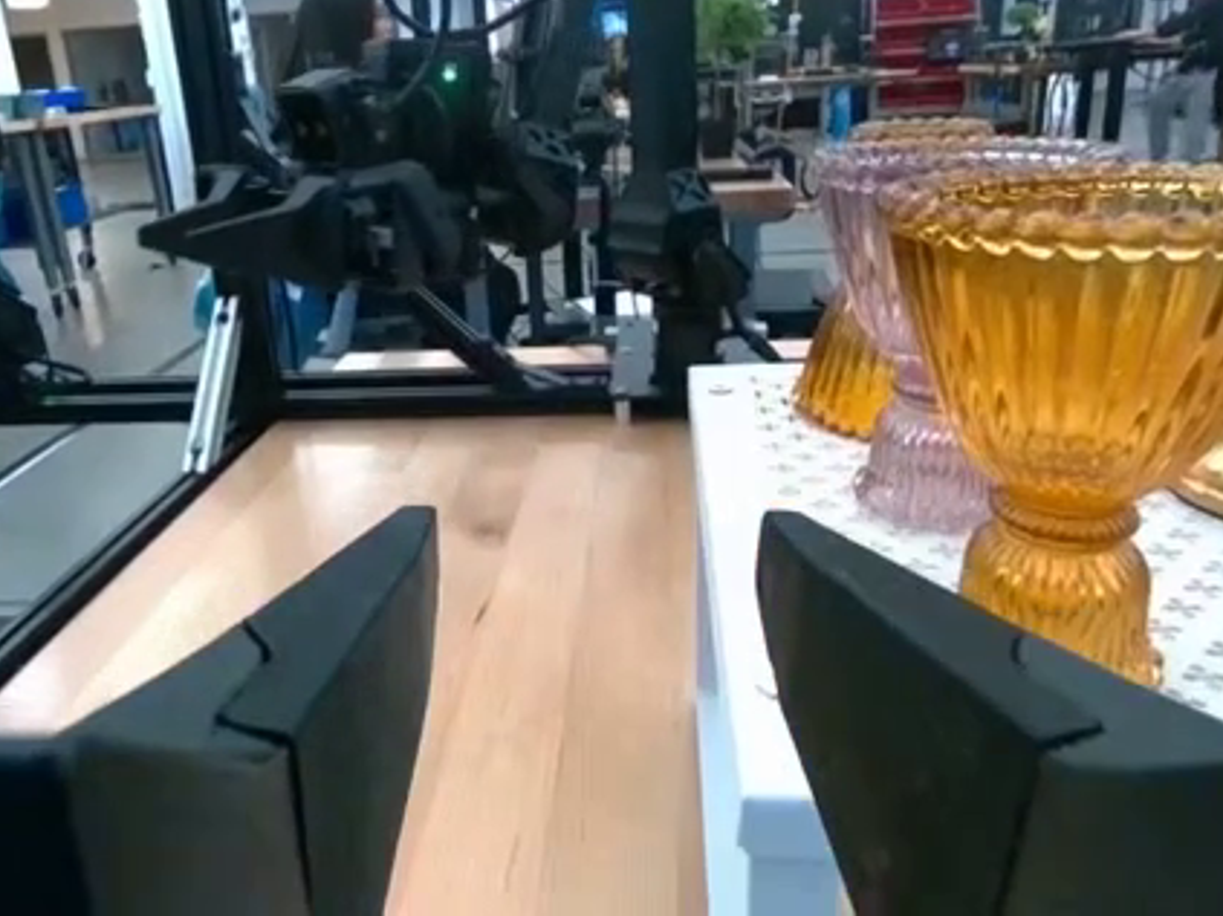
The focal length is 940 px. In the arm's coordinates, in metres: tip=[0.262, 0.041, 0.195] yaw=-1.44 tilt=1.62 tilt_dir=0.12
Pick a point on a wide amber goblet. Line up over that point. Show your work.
Wide amber goblet: at (1117, 368)
Where the gripper would land: below the picture
Gap right in the picture ≈ 0.080 m
Gap up in the picture ≈ 0.036 m
Picture right, in the arm's axes = (cos(yaw), sin(yaw)) = (cos(-1.44), sin(-1.44)) = (0.130, -0.991)
Picture up, in the arm's axes = (-sin(yaw), cos(yaw)) = (0.991, 0.130)
Move = gap right × picture right + gap up × picture up = 0.080 × (0.130, -0.991) + 0.036 × (0.991, 0.130) = (0.046, -0.075) m
Goal = tip + move = (0.262, 0.041) + (0.046, -0.075) = (0.308, -0.034) m
Distance to move = √(0.046² + (-0.075)²) = 0.088 m
Lined up before moving (within 0.02 m)? 0.088 ≥ 0.02, so no
